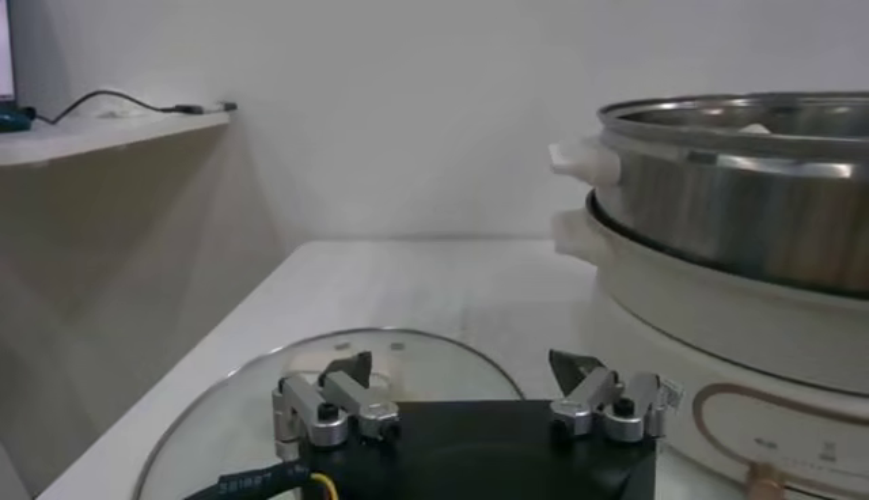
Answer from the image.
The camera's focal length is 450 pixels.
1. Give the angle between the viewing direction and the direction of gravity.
About 68°.
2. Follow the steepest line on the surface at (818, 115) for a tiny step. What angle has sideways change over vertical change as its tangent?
About 23°.
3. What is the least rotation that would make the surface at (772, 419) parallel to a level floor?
About 84°.
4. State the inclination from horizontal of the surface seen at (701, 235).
About 90°.
